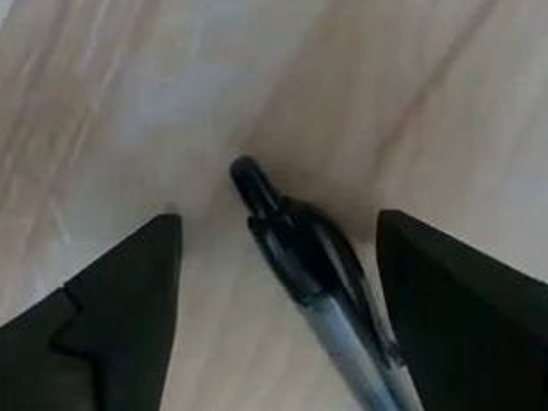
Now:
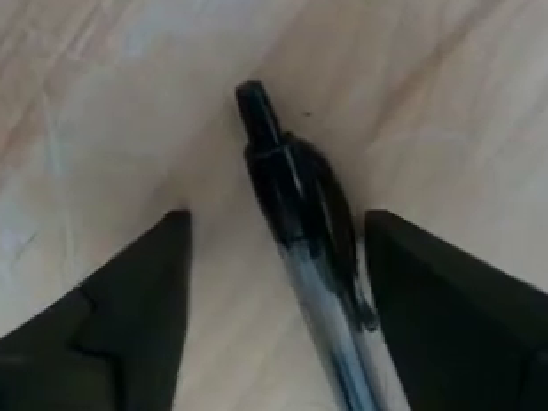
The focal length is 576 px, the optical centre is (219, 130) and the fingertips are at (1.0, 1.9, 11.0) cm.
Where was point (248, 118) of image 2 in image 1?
[246, 196]
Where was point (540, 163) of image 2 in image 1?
[541, 178]
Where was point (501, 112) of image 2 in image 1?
[494, 136]
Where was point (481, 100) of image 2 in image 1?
[473, 127]
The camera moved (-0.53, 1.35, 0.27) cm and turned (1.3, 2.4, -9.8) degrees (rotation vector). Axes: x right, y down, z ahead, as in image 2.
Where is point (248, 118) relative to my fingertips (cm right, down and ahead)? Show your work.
Same point in image 1: (246, 196)
Lens distortion: small
With the camera's turn undone = (246, 196) rotated by (-1.3, -2.4, 9.8) degrees = (209, 211)
Parallax in y = 211 - 118 = 93 px
Pixels from centre = 211 - 130 = 81 px
Depth = (focal length * move down - pixels from centre * move ahead) / parallax = (576 * 1.35 - 81 * 0.27) / 93 = (777.6 - 21.87) / 93 = 755.73 / 93 = 8.1 cm
Right of the camera = (x - centre x) * depth / focal length = (248 - 219) * 8.1 / 576 = 0.4 cm
Down from the camera = (y - centre y) * depth / focal length = (118 - 130) * 8.1 / 576 = -0.2 cm
From the fingertips = (right, down, depth) - fingertips = (0.4, -0.2, 8.1) - (1.0, 1.9, 11.0) = (-0.6, -2.1, -2.9) cm
Between the fingers? no
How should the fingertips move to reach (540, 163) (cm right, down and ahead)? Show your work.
Same point in image 1: (541, 178)
Lens distortion: small
With the camera's turn undone = (541, 178) rotated by (-1.3, -2.4, 9.8) degrees = (497, 241)
Parallax in y = 241 - 163 = 78 px
Pixels from centre = 241 - 130 = 111 px
Depth = (focal length * move down - pixels from centre * move ahead) / parallax = (576 * 1.35 - 111 * 0.27) / 78 = (777.6 - 29.97) / 78 = 747.63 / 78 = 9.6 cm
Right of the camera = (x - centre x) * depth / focal length = (540 - 219) * 9.6 / 576 = 5.3 cm
Down from the camera = (y - centre y) * depth / focal length = (163 - 130) * 9.6 / 576 = 0.6 cm
From the fingertips = (right, down, depth) - fingertips = (5.3, 0.6, 9.6) - (1.0, 1.9, 11.0) = (4.3, -1.3, -1.4) cm
Between the fingers? maybe
